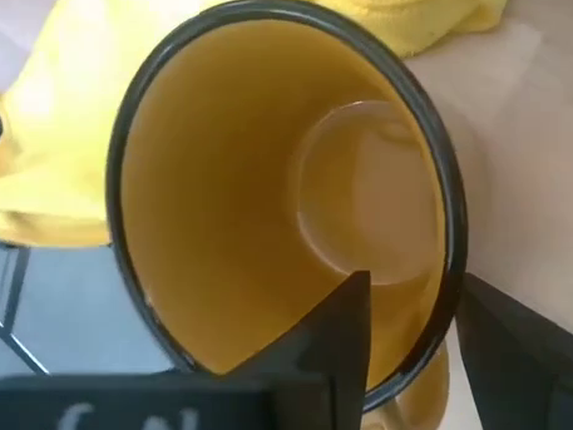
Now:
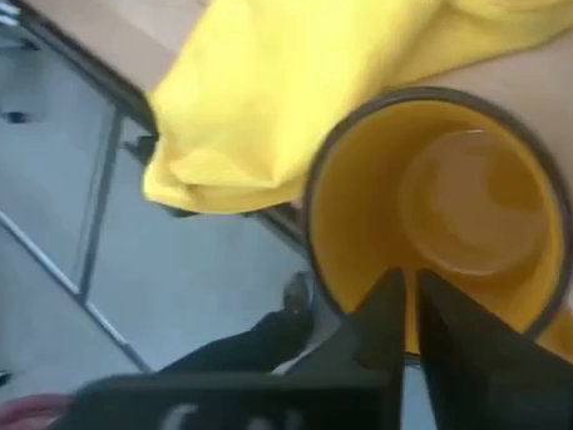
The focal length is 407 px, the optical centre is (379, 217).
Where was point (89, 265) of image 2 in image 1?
[16, 294]
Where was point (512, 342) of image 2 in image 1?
on the gripper
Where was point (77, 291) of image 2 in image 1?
[1, 325]
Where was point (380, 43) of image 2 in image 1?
hidden
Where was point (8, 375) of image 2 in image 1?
out of view
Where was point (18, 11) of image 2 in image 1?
out of view
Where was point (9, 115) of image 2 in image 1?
out of view
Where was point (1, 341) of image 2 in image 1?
out of view
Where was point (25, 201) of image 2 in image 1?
out of view
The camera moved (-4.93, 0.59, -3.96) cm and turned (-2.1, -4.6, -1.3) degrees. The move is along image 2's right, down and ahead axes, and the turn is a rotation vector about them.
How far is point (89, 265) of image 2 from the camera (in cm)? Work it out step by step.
Match in image 1: (16, 294)
Lens distortion: small
With the camera's turn undone = (16, 294) rotated by (2.1, 4.6, 1.3) degrees = (71, 267)
Disparity in x = 71 - 89 = -18 px
Pixels from centre = 71 - 379 = -308 px
Depth = (focal length * move right - pixels from centre * move ahead) / disparity = (407 * (-4.93) - (-308) * (-3.96)) / (-18) = (-2006.51 - 1219.68) / (-18) = -3226.19 / (-18) = 179.2 cm
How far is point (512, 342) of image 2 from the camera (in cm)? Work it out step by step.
Match in image 1: it moves with the camera, so can't triangulate
Depth: about 6.3 cm
